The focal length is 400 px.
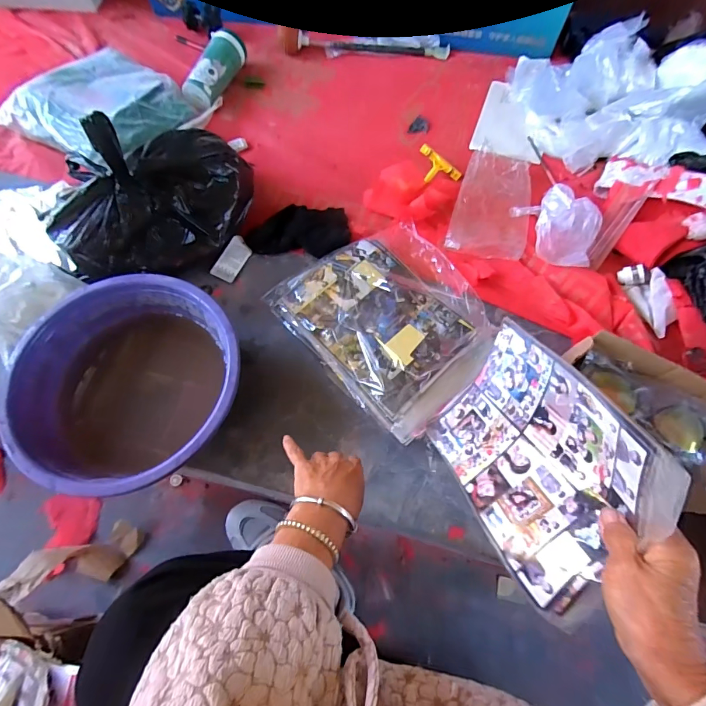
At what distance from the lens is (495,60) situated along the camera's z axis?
0.904 meters

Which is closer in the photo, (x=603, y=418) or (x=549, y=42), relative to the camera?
(x=603, y=418)

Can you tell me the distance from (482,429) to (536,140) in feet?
2.036

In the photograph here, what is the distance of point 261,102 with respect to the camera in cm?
89.3

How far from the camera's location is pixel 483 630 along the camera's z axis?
2.073 feet

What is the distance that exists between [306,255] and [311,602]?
554mm

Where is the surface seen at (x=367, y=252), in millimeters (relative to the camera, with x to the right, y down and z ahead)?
(24, -166, 671)

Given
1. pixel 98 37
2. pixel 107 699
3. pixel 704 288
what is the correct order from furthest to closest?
pixel 98 37 → pixel 704 288 → pixel 107 699

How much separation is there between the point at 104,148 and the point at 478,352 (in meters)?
0.574

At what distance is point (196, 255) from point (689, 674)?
2.416 ft

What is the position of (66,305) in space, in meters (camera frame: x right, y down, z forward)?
(-0.391, -0.065, 0.552)

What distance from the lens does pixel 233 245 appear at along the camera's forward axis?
71.0 cm

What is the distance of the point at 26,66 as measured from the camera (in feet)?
3.247

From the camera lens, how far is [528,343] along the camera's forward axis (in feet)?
1.477

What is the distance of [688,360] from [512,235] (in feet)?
1.060

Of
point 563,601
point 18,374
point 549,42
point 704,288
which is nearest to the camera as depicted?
point 563,601

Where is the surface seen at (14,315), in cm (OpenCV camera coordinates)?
(-47.0, -5.1, 56.1)

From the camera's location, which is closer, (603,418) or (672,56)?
(603,418)

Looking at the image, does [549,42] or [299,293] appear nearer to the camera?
[299,293]

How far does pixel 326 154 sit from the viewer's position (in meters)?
0.819

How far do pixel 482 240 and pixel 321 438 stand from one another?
42.7 centimetres

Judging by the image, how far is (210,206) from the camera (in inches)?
26.08

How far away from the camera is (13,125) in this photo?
2.783 feet
